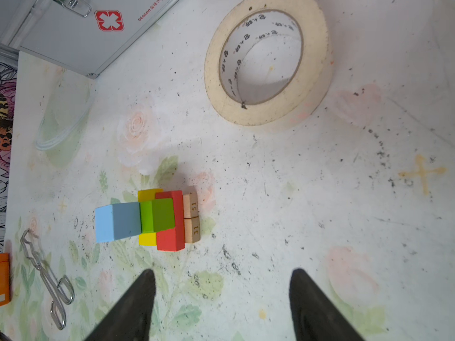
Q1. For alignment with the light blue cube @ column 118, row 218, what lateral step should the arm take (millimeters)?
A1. left 94 millimeters

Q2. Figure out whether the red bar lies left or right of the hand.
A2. left

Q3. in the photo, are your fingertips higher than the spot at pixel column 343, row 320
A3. yes

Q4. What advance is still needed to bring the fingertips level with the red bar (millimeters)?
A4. 114 millimeters

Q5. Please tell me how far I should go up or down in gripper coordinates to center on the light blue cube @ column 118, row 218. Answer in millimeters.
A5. down 51 millimeters

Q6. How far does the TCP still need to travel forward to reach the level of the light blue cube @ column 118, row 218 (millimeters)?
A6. 96 millimeters

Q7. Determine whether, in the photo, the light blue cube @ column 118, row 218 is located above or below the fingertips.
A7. above

